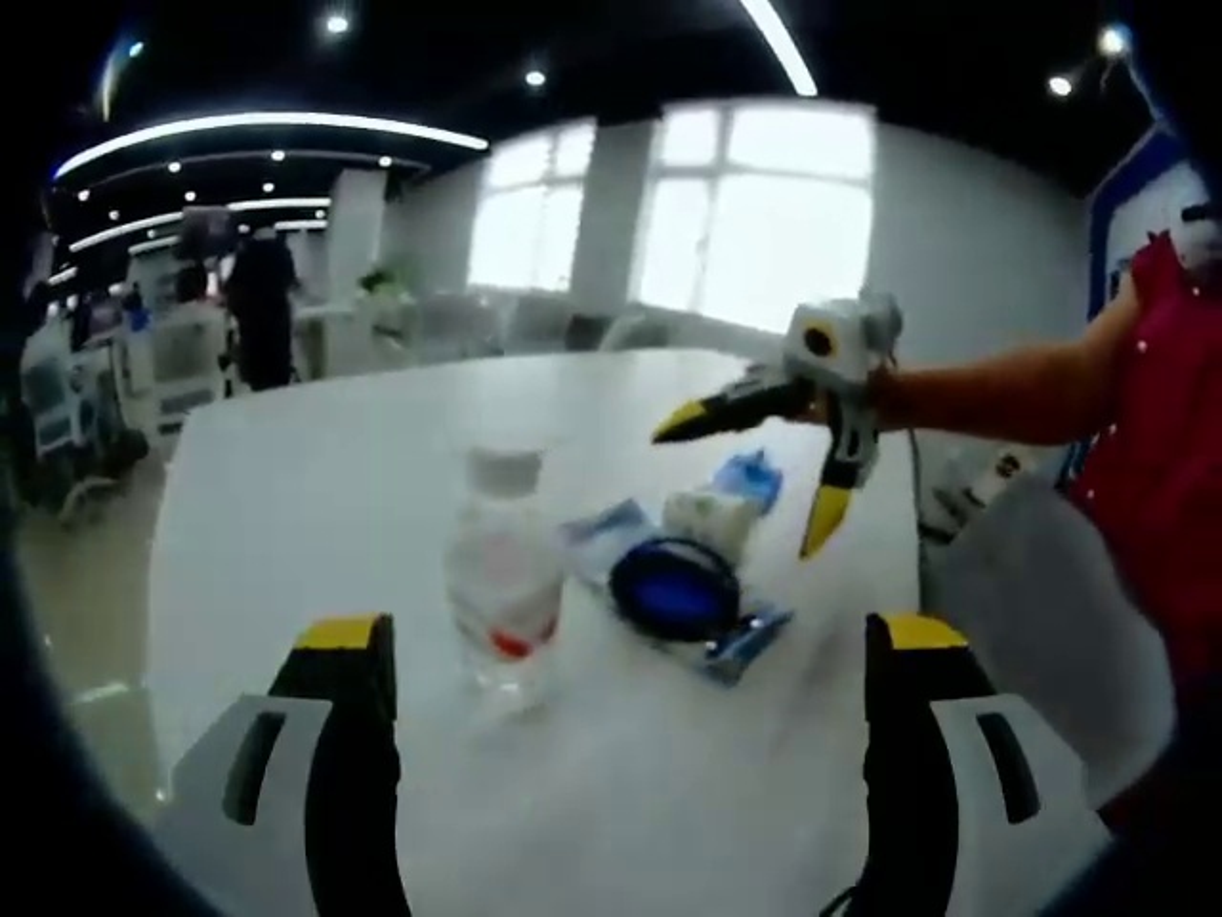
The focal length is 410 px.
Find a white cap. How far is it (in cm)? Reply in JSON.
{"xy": [499, 472], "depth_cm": 16.5}
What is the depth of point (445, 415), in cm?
68.7
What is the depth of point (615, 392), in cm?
100.9
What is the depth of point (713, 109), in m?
2.283
